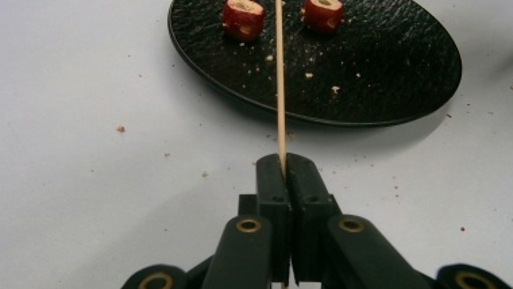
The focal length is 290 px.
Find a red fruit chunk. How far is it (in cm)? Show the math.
Location: (243, 23)
Endpoints: (223, 20), (262, 20)
Apparent size = 262 - 223 = 39 px
Real size ≈ 2.7 cm
Depth = focal length * real size / apparent size = 290 * 2.7 / 39 = 20.1 cm
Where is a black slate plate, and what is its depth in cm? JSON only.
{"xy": [388, 58], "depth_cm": 21.5}
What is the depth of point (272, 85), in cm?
17.9
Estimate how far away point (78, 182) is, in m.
0.142
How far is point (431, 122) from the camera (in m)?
0.194
